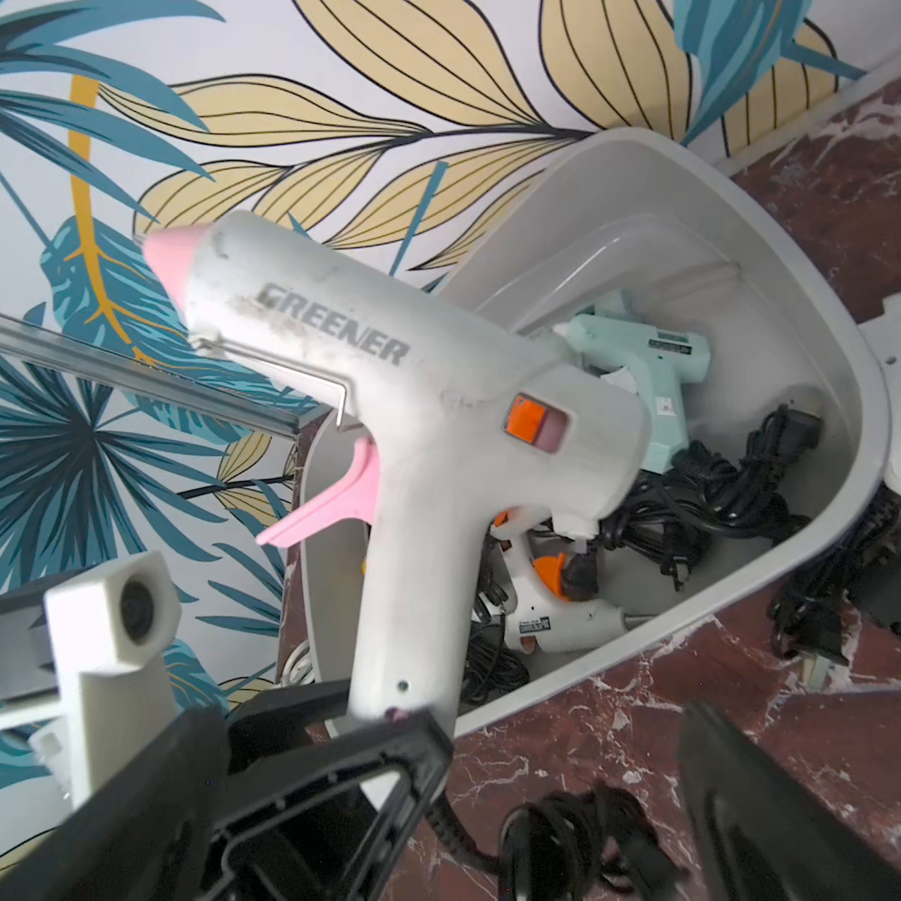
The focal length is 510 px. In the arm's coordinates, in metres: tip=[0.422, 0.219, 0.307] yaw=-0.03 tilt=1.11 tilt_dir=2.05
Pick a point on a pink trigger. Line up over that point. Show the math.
Pink trigger: at (351, 498)
Where the gripper would land: (814, 715)
Gap right in the image ~ -0.057 m
Gap up in the image ~ 0.060 m
Image right, in the arm's axes = (cos(yaw), sin(yaw)) = (cos(-0.03), sin(-0.03)) = (1.000, -0.030)
Image up, in the arm's axes = (-sin(yaw), cos(yaw)) = (0.030, 1.000)
Move = gap right * image right + gap up * image up = -0.057 * (1.000, -0.030) + 0.060 * (0.030, 1.000) = (-0.055, 0.062) m
Target = tip + move = (0.422, 0.219) + (-0.055, 0.062) = (0.367, 0.281) m
Length of the move = sqrt((-0.055)**2 + 0.062**2) = 0.083 m
Lined up before the move (within 0.02 m)? 0.083 >= 0.02, so no
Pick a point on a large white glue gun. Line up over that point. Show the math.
Large white glue gun: at (495, 429)
Where the gripper would land: (814, 715)
Gap right in the image ~ -0.005 m
Gap up in the image ~ 0.070 m
Image right, in the arm's axes = (cos(yaw), sin(yaw)) = (cos(-0.03), sin(-0.03)) = (1.000, -0.030)
Image up, in the arm's axes = (-sin(yaw), cos(yaw)) = (0.030, 1.000)
Move = gap right * image right + gap up * image up = -0.005 * (1.000, -0.030) + 0.070 * (0.030, 1.000) = (-0.003, 0.070) m
Target = tip + move = (0.422, 0.219) + (-0.003, 0.070) = (0.419, 0.289) m
Length of the move = sqrt((-0.003)**2 + 0.070**2) = 0.070 m
Lined up before the move (within 0.02 m)? 0.070 >= 0.02, so no
